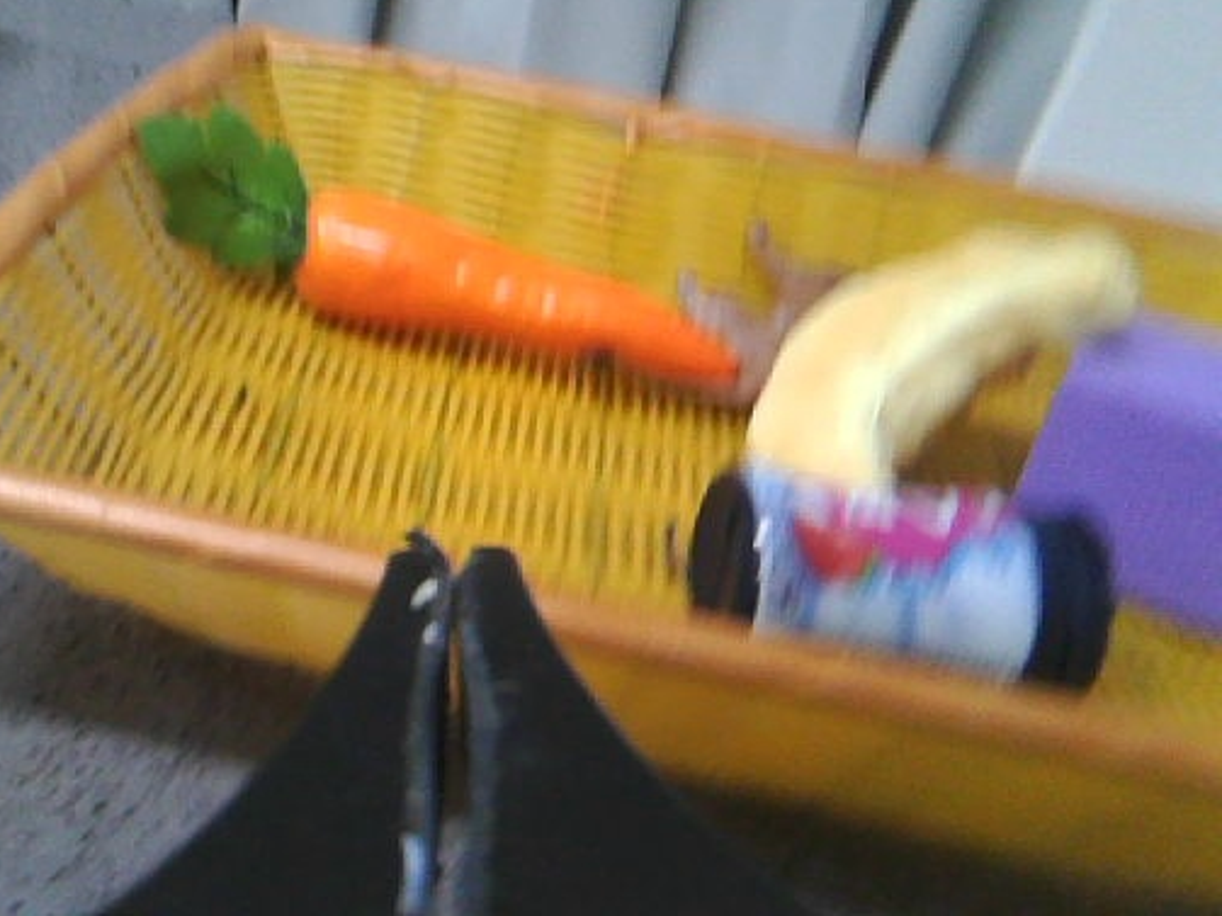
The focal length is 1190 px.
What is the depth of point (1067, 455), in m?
0.31
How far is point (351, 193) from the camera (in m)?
0.38
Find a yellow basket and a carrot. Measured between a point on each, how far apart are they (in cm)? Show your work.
Yellow basket: at (215, 455), depth ≈ 31.0 cm
Carrot: at (372, 258), depth ≈ 36.1 cm
Difference across the image ≈ 6.5 cm
Depth difference = 36.1 - 31.0 = 5.1 cm
Straight-line distance = √(difference across the image² + depth difference²) = √(6.5² + 5.1²) = 8.3 cm
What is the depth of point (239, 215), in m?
0.37
